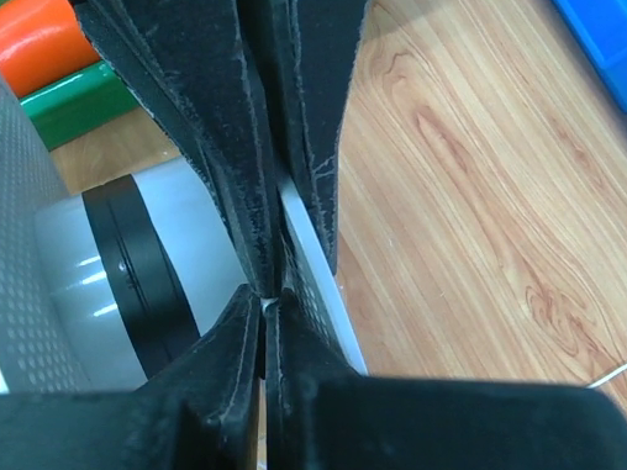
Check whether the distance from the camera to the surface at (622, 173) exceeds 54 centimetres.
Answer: no
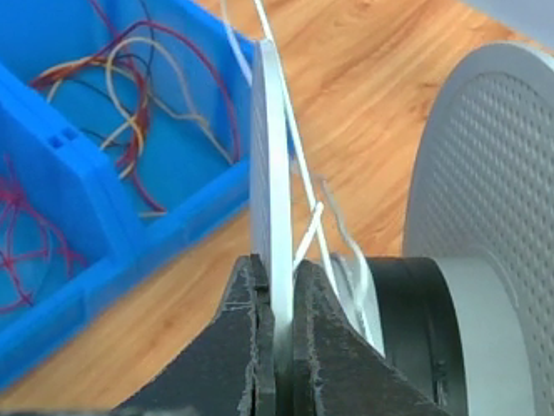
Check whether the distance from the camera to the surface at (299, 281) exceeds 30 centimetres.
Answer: no
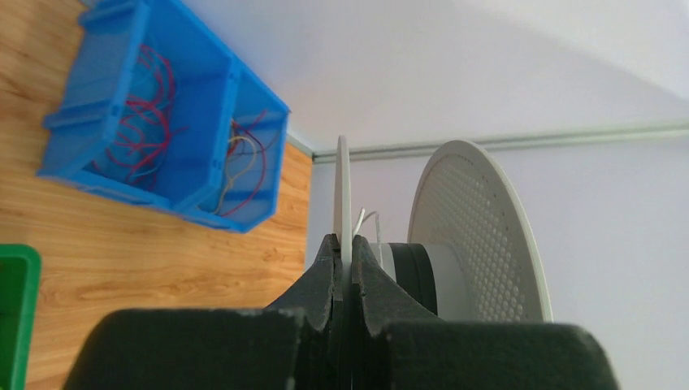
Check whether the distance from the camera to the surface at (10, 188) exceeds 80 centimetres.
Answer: no
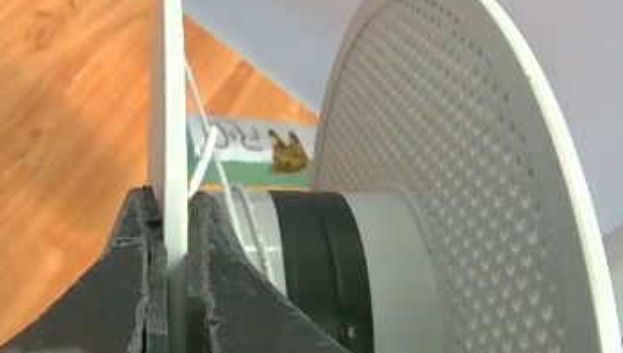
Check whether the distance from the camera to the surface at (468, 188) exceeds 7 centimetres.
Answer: yes
